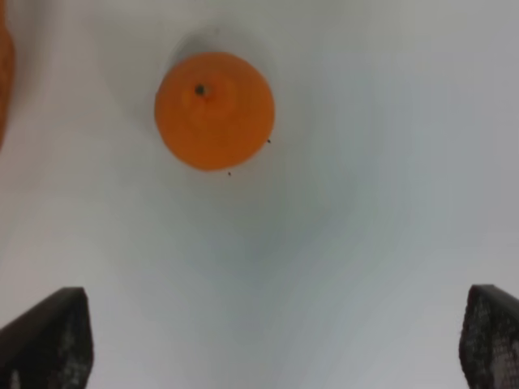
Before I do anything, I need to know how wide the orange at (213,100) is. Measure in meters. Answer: About 0.085m across.
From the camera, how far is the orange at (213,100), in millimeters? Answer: That's 310mm.
